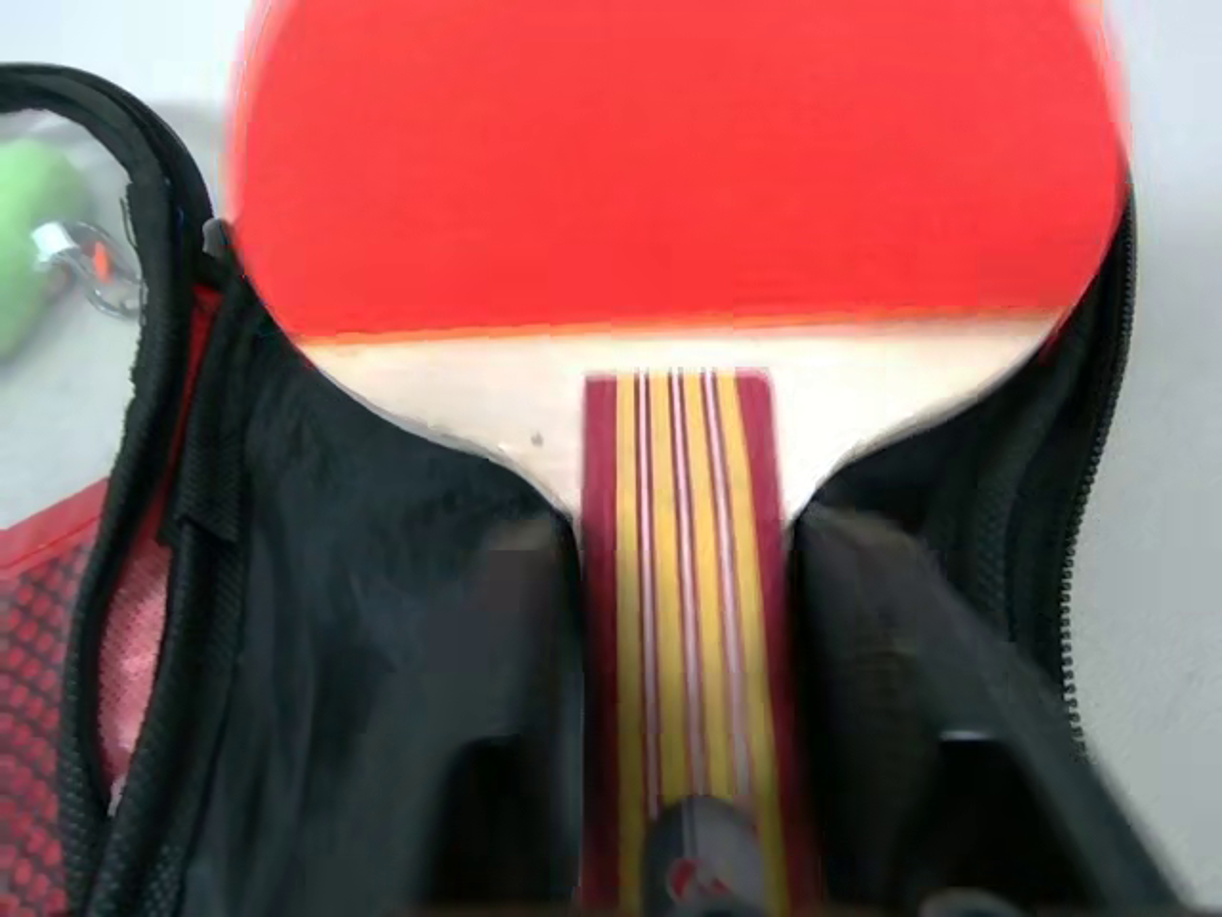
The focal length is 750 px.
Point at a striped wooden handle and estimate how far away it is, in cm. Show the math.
Pixel: (690, 707)
Edge pixels: (590, 642), (785, 642)
Apparent size = 785 − 590 = 195 px
Actual size ≈ 2.1 cm
Depth = focal length × actual size ÷ apparent size = 750 × 2.1 ÷ 195 = 8.1 cm
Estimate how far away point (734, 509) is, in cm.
8.7
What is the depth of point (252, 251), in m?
0.113
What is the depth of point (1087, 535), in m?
0.119
